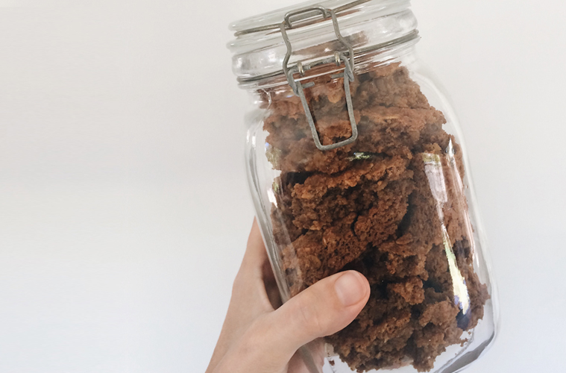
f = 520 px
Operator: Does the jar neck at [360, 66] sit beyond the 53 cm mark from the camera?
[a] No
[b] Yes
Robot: [a]
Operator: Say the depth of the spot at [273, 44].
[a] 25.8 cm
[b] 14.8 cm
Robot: [a]
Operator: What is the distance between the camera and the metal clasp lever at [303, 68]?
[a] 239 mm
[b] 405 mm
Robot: [a]
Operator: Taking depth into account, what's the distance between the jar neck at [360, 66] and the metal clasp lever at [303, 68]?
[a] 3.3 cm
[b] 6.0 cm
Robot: [a]
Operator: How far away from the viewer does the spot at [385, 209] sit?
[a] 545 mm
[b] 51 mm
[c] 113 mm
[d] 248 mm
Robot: [d]
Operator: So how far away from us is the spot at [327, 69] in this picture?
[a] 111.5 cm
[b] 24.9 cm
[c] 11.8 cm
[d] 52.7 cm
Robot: [b]
